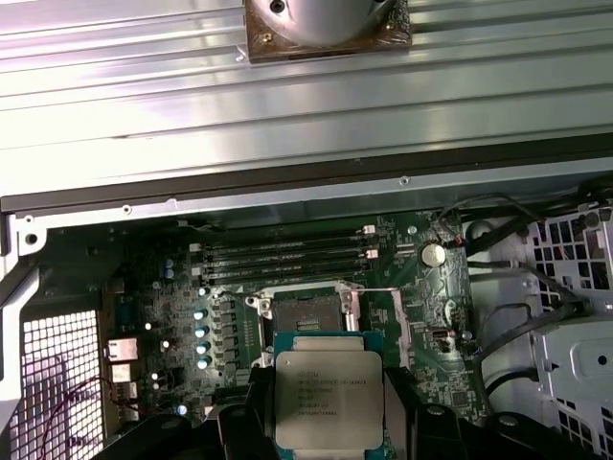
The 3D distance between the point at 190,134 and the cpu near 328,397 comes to 29.5 cm.
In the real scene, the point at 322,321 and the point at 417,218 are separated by 12.2 cm, point to point.
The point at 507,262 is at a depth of 34.2 cm.
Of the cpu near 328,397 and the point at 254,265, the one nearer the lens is the cpu near 328,397.
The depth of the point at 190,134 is 36.5 cm.
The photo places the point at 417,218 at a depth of 33.3 cm.
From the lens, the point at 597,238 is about 25.8 cm away.
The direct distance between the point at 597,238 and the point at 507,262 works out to 8.8 cm.
